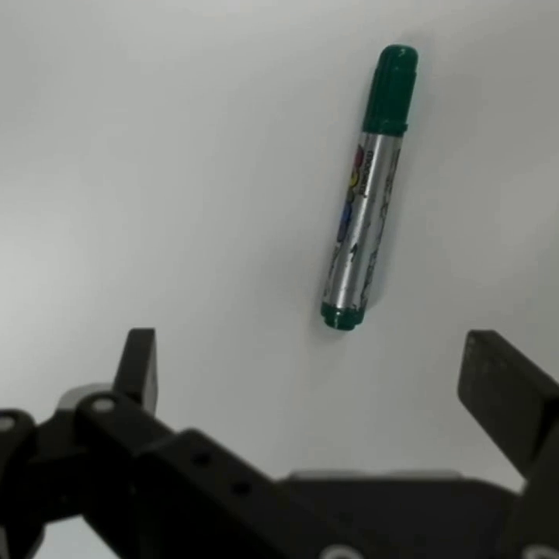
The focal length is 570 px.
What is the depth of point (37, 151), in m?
0.270
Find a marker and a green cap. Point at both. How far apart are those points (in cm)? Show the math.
Marker: at (383, 126), depth ~ 23.0 cm
Green cap: at (390, 95), depth ~ 22.7 cm
Gap across the image ~ 1.2 cm
Depth gap = 23.0 - 22.7 = 0.3 cm
Straight-line distance = sqrt(gap across the image**2 + depth gap**2) = sqrt(1.2**2 + 0.3**2) = 1.2 cm
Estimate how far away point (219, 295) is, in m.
0.280
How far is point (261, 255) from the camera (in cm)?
27.1
